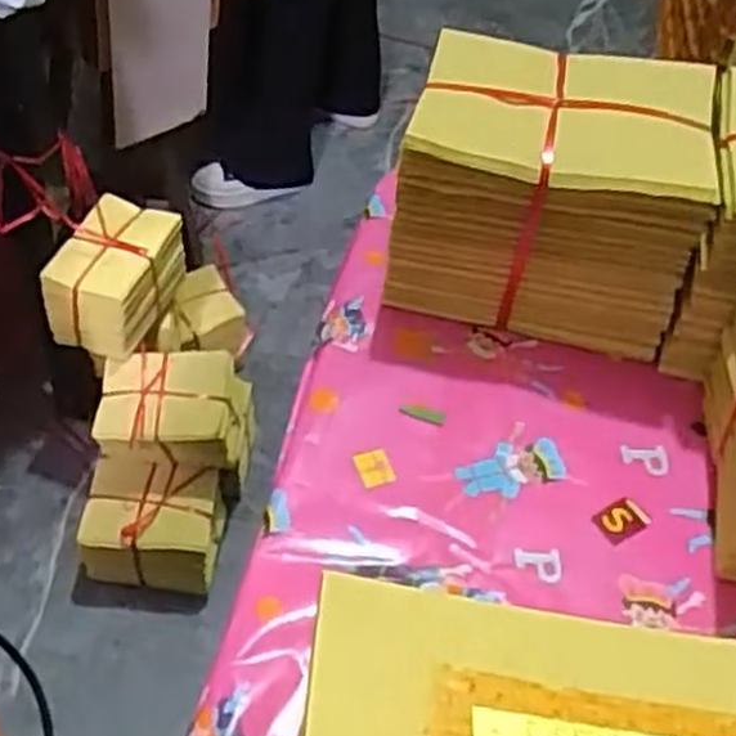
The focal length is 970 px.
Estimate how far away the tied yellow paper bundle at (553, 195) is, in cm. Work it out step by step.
Edge pixels: (398, 160), (720, 208)
Actual size ≈ 19.3 cm
Apparent size = √((720 − 398)² + (208 − 160)²) = 326 px
Distance = focal length × actual size / apparent size = 970 × 19.3 / 326 = 57.4 cm
